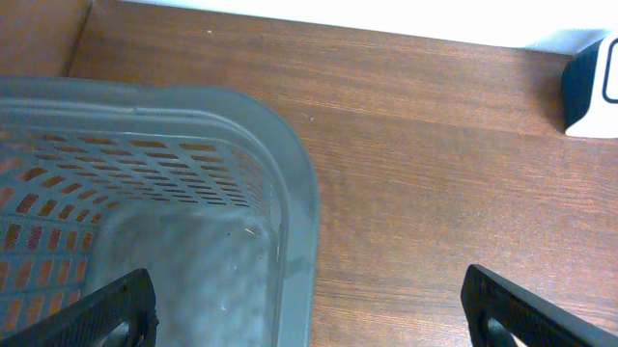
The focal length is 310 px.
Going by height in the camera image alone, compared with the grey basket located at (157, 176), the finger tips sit lower.
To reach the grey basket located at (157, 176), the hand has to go left.
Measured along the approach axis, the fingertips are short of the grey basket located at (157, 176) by 8.0 inches.
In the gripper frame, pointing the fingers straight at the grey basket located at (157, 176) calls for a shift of 5.9 inches to the left and 2.6 inches down.
